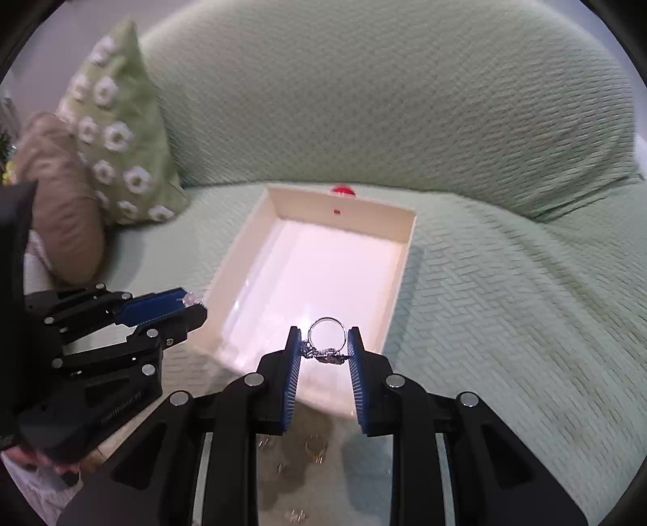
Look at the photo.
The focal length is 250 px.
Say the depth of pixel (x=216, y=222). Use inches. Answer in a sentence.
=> From where the picture was taken, pixel (x=216, y=222) is about 13 inches away.
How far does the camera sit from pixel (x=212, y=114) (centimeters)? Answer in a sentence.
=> Looking through the camera, pixel (x=212, y=114) is about 29 centimeters away.
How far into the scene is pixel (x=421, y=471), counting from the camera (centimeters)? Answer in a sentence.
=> From the viewpoint of this photo, pixel (x=421, y=471) is 4 centimeters away.
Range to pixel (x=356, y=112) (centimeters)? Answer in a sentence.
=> The estimated depth of pixel (x=356, y=112) from the camera is 25 centimeters.
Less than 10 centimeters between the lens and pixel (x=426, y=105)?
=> no
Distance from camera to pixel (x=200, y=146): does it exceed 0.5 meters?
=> no
